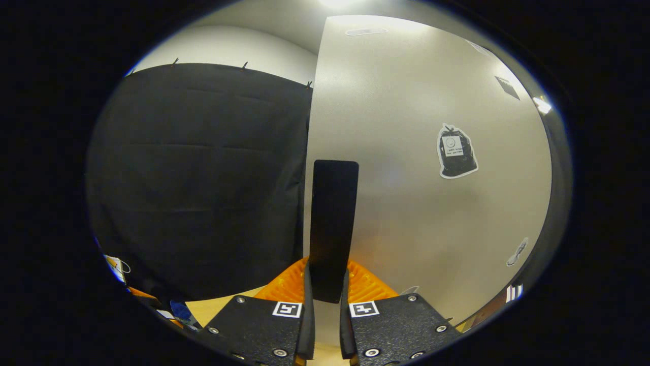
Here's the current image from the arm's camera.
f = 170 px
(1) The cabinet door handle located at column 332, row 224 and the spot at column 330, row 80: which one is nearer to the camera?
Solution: It's the cabinet door handle located at column 332, row 224.
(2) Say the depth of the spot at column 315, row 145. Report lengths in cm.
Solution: It's 16.8 cm away.
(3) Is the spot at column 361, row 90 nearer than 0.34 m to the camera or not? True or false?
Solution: true
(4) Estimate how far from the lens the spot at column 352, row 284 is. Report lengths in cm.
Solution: The camera is 9.4 cm from the spot at column 352, row 284.
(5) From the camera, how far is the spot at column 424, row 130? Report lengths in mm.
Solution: Close to 117 mm.
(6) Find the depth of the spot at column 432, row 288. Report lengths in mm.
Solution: 110 mm.
